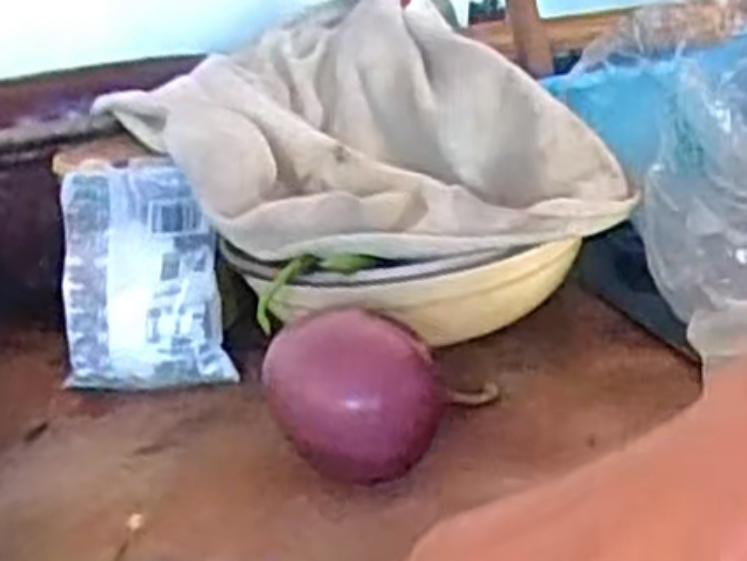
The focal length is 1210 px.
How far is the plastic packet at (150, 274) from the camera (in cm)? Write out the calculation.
Edge pixels: (150, 158), (149, 390)
True span ≈ 14.2 cm
Span in the image = sqrt((150 - 149)^2 + (390 - 158)^2) = 232 px
Depth = focal length * true span / span in the image = 1210 * 14.2 / 232 = 74.1 cm
